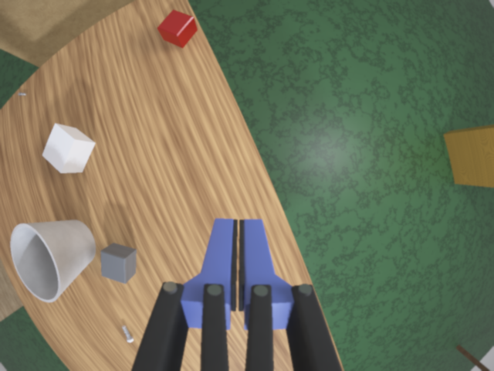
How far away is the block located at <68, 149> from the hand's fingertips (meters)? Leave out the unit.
0.202
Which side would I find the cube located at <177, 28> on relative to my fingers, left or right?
left
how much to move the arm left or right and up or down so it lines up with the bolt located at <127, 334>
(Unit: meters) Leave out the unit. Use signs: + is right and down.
[-0.158, +0.210]
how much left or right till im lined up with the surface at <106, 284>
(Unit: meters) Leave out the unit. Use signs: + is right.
-0.176
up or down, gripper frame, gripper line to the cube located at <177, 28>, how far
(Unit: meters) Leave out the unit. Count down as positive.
-0.142
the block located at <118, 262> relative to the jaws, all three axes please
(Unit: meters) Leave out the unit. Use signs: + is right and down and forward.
[-0.128, +0.085, +0.056]
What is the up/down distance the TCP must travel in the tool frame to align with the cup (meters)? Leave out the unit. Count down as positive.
+0.053
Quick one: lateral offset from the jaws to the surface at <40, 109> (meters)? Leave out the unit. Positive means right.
-0.285
